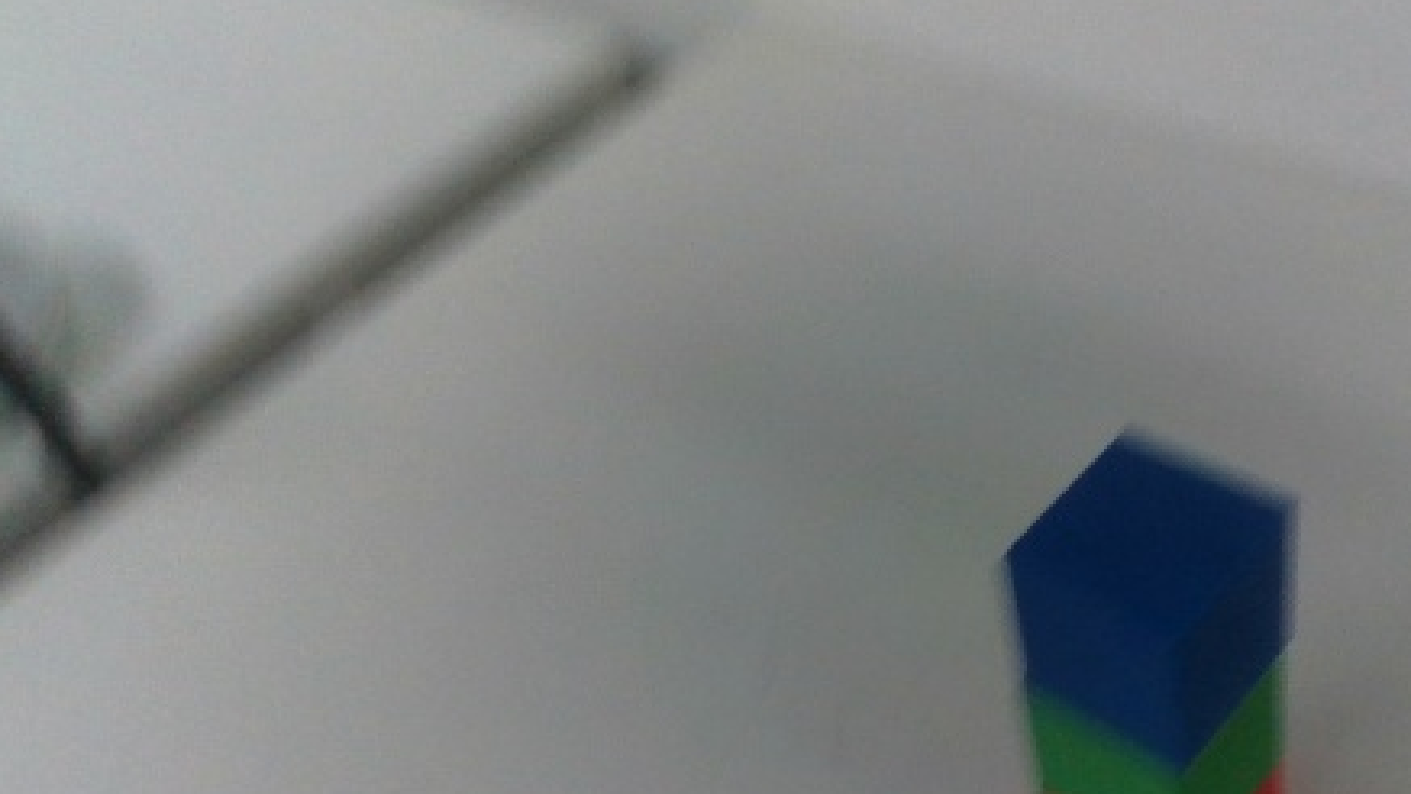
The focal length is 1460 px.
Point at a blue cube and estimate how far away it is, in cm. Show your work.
Position in the image: (1154, 592)
Endpoints: (1084, 713), (1215, 476)
Size in the image = sqrt((1215 - 1084)^2 + (713 - 476)^2) = 271 px
Actual size: about 6.7 cm
Depth = focal length * actual size / size in the image = 1460 * 6.7 / 271 = 36.1 cm
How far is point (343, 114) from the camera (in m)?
0.833
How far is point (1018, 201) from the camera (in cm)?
69.6
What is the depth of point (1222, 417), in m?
0.579
